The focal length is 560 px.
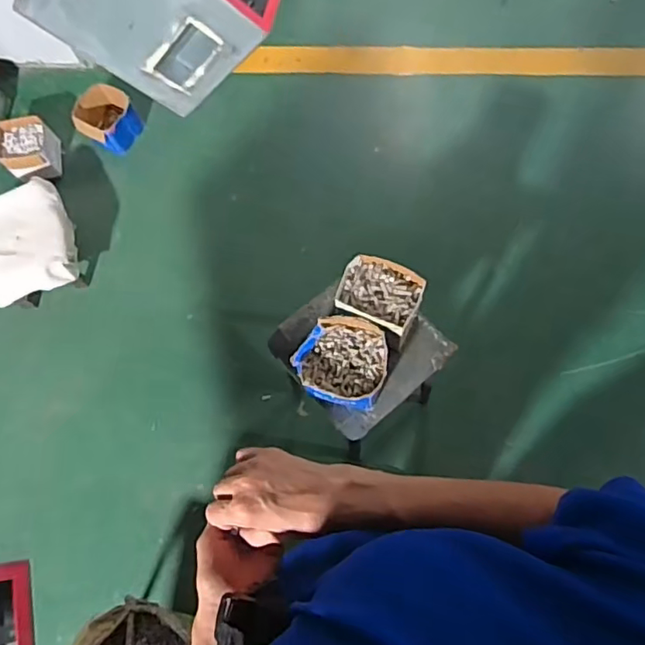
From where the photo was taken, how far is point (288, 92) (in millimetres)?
1773

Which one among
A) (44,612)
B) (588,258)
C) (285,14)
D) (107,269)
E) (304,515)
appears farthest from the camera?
(285,14)

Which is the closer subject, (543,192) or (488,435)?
(488,435)

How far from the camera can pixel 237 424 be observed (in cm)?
147.9

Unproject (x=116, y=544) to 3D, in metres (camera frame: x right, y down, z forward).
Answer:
(-0.506, 0.547, 1.377)

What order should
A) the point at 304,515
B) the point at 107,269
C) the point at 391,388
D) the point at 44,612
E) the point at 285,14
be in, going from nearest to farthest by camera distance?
the point at 304,515 < the point at 391,388 < the point at 44,612 < the point at 107,269 < the point at 285,14

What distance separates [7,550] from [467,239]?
1432 mm

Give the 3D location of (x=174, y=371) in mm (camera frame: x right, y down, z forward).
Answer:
(-395, 133, 1520)

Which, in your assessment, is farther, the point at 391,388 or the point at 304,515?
the point at 391,388

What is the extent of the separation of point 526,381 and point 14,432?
4.340 ft

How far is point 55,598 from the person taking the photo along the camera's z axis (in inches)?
52.38

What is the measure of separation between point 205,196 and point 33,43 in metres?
0.733

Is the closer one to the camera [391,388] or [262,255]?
[391,388]

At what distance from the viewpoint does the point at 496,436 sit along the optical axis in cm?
139.7

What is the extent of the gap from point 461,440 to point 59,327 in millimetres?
1110

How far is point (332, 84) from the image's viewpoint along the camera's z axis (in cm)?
177.8

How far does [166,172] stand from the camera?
172.3cm

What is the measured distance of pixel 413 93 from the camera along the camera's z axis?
5.695ft

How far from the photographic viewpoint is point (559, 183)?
1648mm

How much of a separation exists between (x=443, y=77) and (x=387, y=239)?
50.7cm

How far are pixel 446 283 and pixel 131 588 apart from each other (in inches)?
44.47

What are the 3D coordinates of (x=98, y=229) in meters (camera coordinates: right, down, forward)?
(-0.645, -0.265, 1.683)

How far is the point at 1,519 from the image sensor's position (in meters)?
1.394
